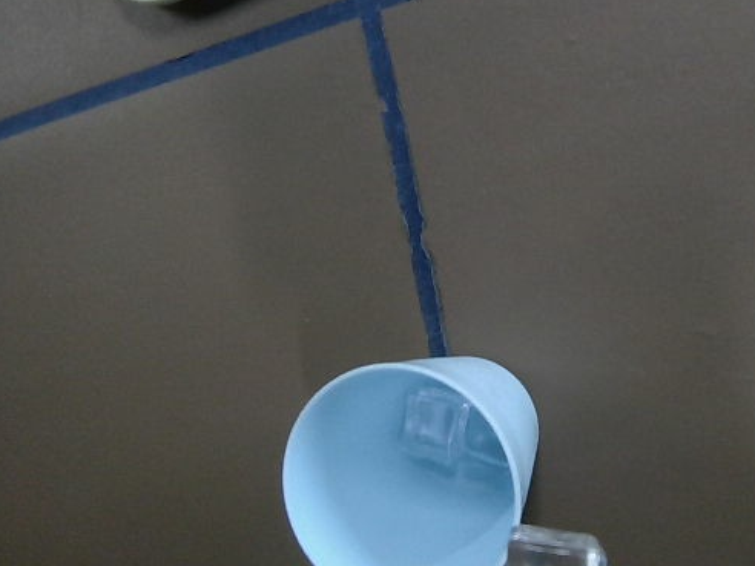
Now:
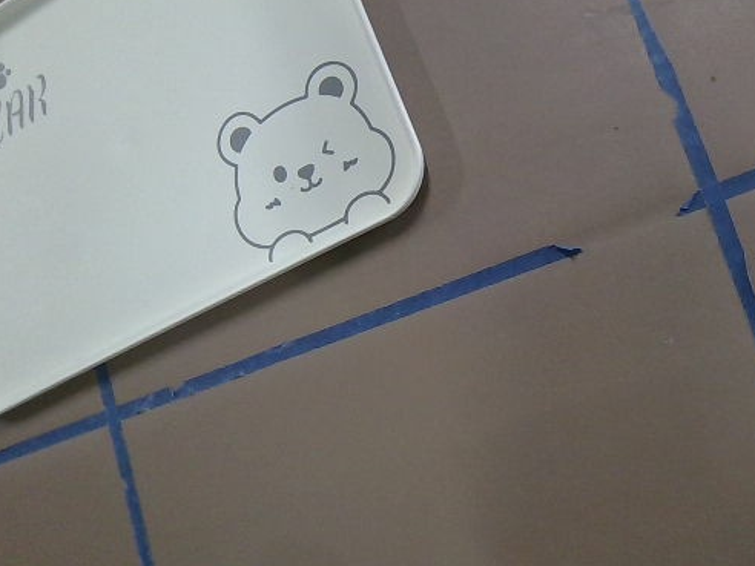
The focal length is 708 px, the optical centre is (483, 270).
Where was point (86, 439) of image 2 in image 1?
[321, 39]
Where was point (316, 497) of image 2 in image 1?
[719, 122]
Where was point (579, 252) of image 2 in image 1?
out of view
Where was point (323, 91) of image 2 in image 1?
out of view
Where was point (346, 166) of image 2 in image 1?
out of view
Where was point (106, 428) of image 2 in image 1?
[356, 22]
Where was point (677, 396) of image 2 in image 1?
out of view
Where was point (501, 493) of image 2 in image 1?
out of view
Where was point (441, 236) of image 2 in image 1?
out of view
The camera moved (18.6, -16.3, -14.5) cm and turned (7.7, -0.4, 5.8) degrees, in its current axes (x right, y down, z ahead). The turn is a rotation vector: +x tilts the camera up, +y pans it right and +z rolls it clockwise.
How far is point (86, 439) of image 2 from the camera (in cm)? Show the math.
Match in image 1: (321, 39)
Lens distortion: small
With the camera's turn undone = (321, 39) rotated by (-7.7, 0.4, -5.8) degrees = (314, 157)
Parallax in y = 157 - 439 = -282 px
Pixels from centre = 157 - 270 = -113 px
Depth = (focal length * move down - pixels from centre * move ahead) / parallax = (708 * (-16.3) - (-113) * (-14.5)) / (-282) = (-11540.4 - 1638.5) / (-282) = -13178.9 / (-282) = 46.7 cm
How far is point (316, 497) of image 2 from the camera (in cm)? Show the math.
Match in image 1: (719, 122)
Lens distortion: small
With the camera's turn undone = (719, 122) rotated by (-7.7, 0.4, -5.8) degrees = (708, 196)
Parallax in x = 708 - 316 = 392 px
Pixels from centre = 708 - 483 = 225 px
Depth = (focal length * move right - pixels from centre * move ahead) / parallax = (708 * 18.6 - 225 * (-14.5)) / 392 = (13168.8 - (-3262.5)) / 392 = 16431.3 / 392 = 41.9 cm
